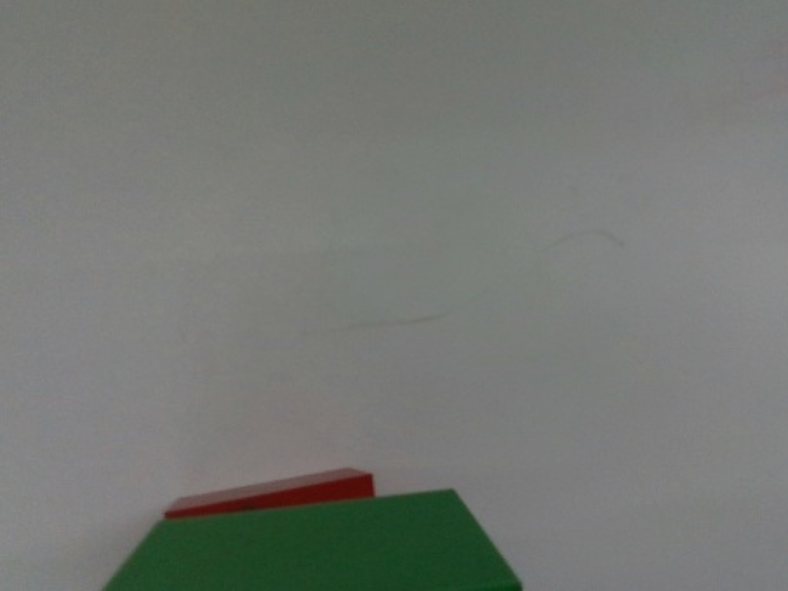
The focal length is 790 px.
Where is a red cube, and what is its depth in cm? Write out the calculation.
Pixel: (273, 491)
Edge pixels: (171, 504), (373, 481)
Apparent size = sqrt((373 - 171)^2 + (504 - 481)^2) = 203 px
True size: about 5.8 cm
Depth = focal length * true size / apparent size = 790 * 5.8 / 203 = 22.6 cm
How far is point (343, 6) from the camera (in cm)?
23.8
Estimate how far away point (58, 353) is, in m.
0.232
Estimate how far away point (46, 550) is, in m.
0.232
